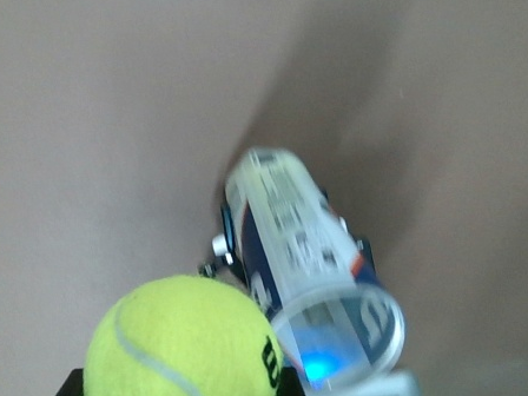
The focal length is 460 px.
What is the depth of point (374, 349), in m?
0.250
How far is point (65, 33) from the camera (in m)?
0.347
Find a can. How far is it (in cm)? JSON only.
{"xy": [288, 264], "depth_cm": 24.7}
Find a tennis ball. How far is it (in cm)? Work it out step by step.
Location: (183, 360)
Endpoints: (84, 388), (277, 388)
Apparent size = 277 - 84 = 193 px
Real size ≈ 5.5 cm
Distance from the camera = focal length · real size / apparent size = 460 · 5.5 / 193 = 13.1 cm
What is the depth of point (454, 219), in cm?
45.7
